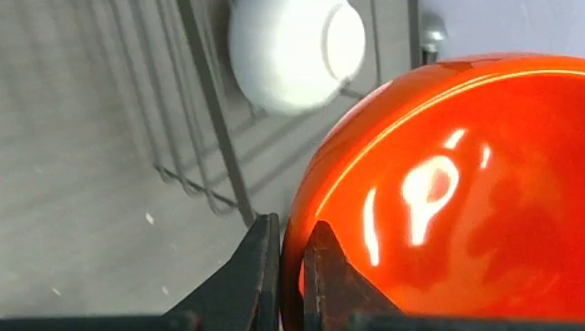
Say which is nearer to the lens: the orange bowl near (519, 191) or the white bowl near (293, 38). The orange bowl is closest.
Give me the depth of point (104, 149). About 35.0cm.
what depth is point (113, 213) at Depth: 36.5cm.
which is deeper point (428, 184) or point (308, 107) Probably point (308, 107).
